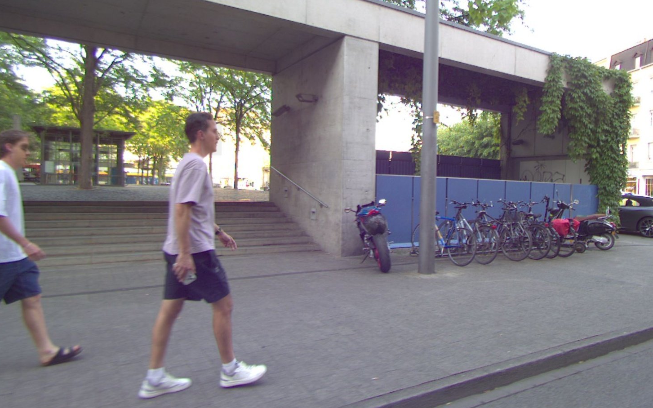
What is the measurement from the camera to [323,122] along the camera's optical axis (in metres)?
9.24

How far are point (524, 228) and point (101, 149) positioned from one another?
44505 millimetres

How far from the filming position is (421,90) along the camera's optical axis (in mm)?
7149

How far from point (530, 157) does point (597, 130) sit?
3061 mm

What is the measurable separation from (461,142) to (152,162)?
1408 inches

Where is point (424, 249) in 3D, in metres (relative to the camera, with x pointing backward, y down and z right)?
(-7.19, 0.72, 1.63)

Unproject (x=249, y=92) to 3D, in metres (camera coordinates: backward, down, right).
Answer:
(-29.56, -7.06, -5.03)

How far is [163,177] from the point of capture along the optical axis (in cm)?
290

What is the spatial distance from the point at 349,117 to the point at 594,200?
9054mm

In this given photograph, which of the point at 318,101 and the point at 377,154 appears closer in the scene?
the point at 318,101

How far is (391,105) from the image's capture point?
25.0 meters

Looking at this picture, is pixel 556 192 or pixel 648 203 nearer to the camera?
pixel 556 192

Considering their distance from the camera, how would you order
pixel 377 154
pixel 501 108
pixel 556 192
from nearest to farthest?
1. pixel 556 192
2. pixel 377 154
3. pixel 501 108

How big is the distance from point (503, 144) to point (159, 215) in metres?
15.5

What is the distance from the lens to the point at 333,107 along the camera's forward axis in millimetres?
8835

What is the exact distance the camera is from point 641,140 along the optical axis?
174 ft

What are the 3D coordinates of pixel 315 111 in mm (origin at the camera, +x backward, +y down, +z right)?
(-9491, -1906, -230)

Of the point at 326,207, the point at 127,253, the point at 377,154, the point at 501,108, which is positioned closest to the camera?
the point at 127,253

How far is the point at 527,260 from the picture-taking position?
816 centimetres

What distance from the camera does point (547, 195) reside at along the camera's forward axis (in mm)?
11904

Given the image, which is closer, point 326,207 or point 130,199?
point 326,207

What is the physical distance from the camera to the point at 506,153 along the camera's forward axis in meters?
16.1

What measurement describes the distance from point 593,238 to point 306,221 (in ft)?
23.0
